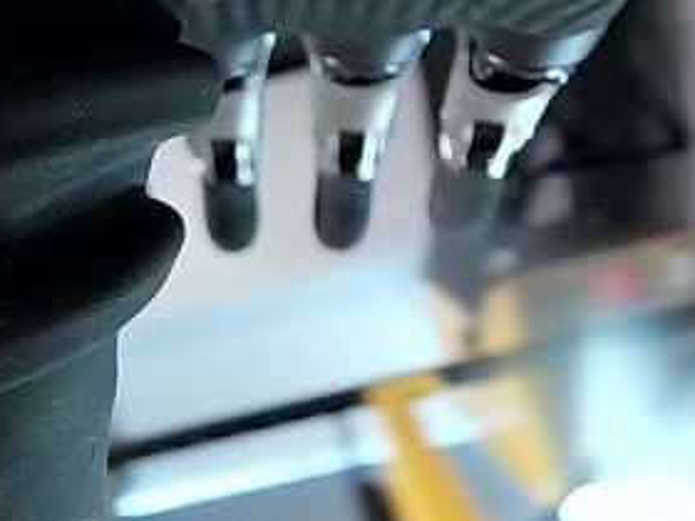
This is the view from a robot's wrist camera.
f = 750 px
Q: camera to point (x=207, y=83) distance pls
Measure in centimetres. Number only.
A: 7.1
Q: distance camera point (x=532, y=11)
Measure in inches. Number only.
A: 4.4
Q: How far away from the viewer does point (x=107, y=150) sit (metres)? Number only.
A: 0.062
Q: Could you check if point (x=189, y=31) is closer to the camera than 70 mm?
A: no
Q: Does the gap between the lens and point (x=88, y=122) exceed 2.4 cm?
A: yes
